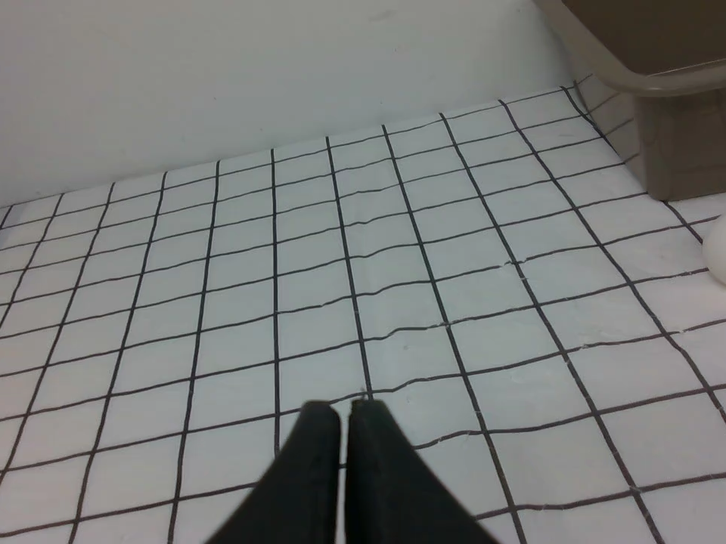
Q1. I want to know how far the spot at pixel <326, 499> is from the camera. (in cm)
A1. 8.3 centimeters

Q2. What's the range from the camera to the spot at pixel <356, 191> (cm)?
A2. 50.9 centimeters

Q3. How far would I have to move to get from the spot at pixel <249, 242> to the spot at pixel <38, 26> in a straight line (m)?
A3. 0.246 meters

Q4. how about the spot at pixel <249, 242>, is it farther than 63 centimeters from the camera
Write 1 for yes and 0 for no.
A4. 0

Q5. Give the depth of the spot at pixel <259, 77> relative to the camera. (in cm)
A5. 56.2 centimeters

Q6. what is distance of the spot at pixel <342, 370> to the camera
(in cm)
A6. 36.2 centimeters

